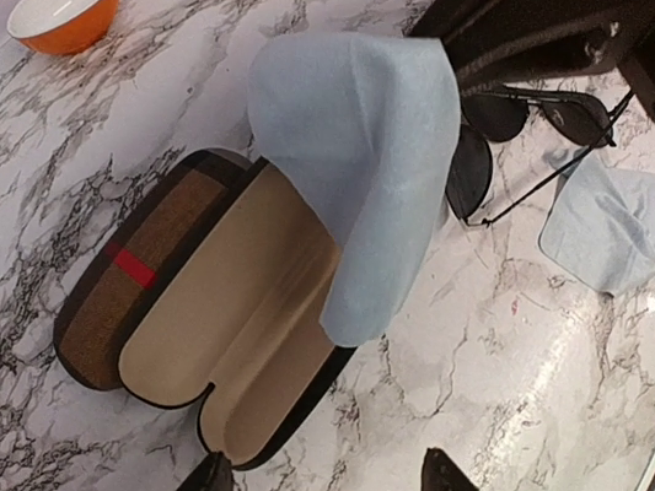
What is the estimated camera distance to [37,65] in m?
0.318

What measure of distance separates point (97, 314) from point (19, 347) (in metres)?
0.096

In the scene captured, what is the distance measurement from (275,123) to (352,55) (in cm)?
3.8

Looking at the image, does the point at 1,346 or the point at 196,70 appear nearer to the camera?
the point at 1,346

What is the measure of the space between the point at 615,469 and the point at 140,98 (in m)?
0.426

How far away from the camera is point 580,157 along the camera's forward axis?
0.871ft

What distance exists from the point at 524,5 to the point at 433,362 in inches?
7.36

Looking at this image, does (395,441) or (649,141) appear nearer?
(395,441)

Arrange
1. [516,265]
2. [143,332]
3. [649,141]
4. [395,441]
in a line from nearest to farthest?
[143,332], [395,441], [516,265], [649,141]

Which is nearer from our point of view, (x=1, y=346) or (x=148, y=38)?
(x=1, y=346)

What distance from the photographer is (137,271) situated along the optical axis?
199 mm

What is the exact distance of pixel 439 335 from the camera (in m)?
0.225

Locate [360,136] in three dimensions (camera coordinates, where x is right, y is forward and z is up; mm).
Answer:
(9, 112, 30)

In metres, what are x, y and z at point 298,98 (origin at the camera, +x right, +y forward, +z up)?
(-0.008, 0.113, 0.042)

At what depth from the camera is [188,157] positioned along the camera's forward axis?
9.28 inches

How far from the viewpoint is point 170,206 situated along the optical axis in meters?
0.214

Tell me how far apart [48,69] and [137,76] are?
0.114 m

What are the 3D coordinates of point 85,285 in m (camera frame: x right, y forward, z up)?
(-0.133, 0.201, -0.021)

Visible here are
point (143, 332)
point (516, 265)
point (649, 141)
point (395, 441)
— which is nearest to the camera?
point (143, 332)

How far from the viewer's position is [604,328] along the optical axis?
22.4 cm

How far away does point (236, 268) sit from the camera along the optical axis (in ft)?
0.664

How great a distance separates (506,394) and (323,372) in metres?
0.115

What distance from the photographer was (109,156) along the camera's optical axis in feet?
0.890
